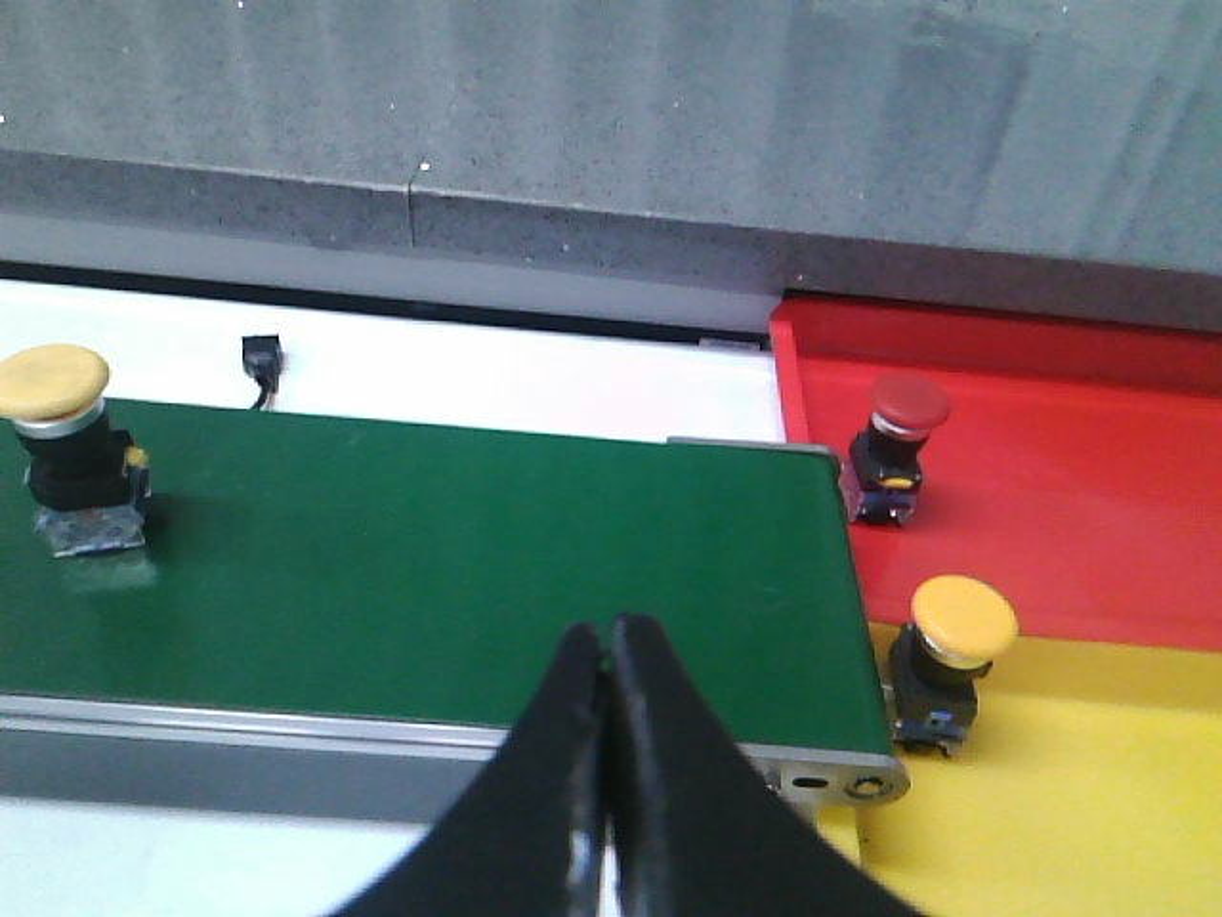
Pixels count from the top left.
Q: Which word wrongly describes where the red button at (x=909, y=400) is relative to the yellow button at (x=52, y=381), right or left?
A: left
Q: If the red button at (x=909, y=400) stays put and the yellow button at (x=52, y=381) is nudged sideways toward it, is the yellow button at (x=52, y=381) nudged left or right?
A: right
